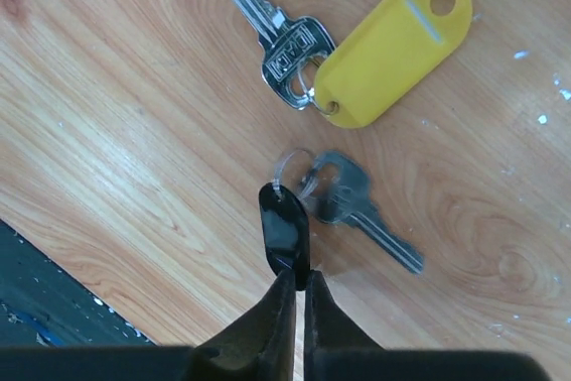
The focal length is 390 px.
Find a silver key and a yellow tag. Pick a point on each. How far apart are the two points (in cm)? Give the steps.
Silver key: at (292, 42), depth ≈ 11.5 cm
Yellow tag: at (401, 40), depth ≈ 10.4 cm
Offset across the image ≈ 3.0 cm
Depth offset = 11.5 − 10.4 = 1.1 cm
Total distance = √(offset across the image² + depth offset²) = √(3.0² + 1.1²) = 3.2 cm
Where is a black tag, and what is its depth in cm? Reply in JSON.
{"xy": [285, 221], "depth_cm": 13.9}
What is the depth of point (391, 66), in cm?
10.7
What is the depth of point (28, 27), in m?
0.145
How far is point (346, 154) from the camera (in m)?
0.128
